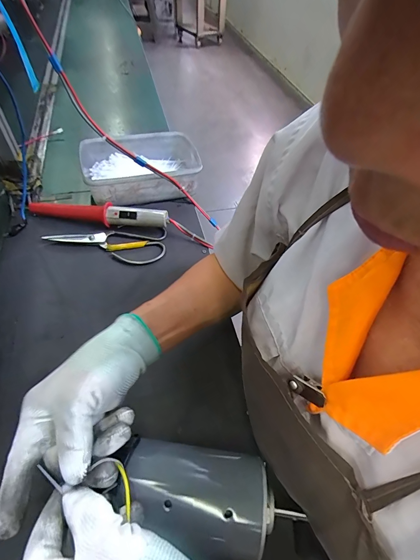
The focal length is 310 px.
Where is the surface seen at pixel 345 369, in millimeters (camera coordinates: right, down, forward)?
(81, 53, 182)

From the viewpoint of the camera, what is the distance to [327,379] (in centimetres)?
19.1

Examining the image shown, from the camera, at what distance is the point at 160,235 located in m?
0.54

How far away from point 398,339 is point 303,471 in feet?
0.35

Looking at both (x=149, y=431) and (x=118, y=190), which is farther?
(x=118, y=190)

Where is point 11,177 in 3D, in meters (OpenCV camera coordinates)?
(-0.355, -0.183, 0.547)

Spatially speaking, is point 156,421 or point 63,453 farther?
point 156,421

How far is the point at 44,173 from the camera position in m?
0.66

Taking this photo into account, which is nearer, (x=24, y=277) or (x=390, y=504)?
(x=390, y=504)

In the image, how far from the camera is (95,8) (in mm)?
1926

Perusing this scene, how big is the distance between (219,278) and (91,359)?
168mm

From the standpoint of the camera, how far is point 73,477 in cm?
23.1

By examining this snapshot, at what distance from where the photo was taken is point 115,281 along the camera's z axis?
0.48 m

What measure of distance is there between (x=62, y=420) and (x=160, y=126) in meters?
1.41

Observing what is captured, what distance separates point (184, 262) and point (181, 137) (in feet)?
1.01

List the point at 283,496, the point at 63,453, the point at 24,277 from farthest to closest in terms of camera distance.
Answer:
the point at 24,277, the point at 283,496, the point at 63,453

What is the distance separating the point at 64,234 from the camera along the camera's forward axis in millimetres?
527

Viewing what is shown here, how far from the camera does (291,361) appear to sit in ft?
0.74

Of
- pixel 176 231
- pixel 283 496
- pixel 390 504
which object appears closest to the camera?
pixel 390 504

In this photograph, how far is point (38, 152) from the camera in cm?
72.1

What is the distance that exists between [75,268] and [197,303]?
0.847 ft

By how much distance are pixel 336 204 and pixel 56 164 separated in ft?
2.23

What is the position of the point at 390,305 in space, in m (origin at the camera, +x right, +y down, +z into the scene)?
(0.101, 0.014, 0.171)
